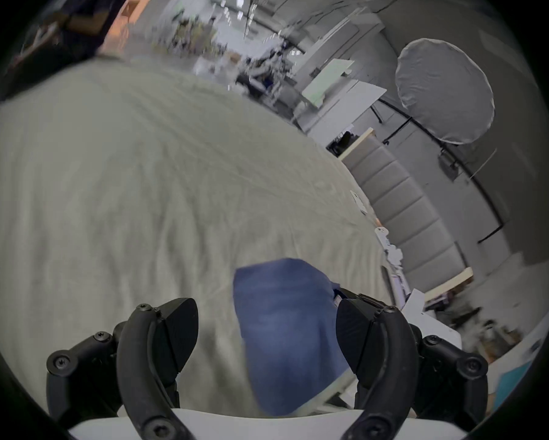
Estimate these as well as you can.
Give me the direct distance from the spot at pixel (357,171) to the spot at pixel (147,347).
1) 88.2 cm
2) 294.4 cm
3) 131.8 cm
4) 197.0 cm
3
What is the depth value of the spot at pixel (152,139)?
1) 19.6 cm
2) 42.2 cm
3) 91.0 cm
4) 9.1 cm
1
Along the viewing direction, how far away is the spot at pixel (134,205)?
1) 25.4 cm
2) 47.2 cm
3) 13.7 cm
3
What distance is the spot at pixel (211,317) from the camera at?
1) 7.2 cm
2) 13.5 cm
2
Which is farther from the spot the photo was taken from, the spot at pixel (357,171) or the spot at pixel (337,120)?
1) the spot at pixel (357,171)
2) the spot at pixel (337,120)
2
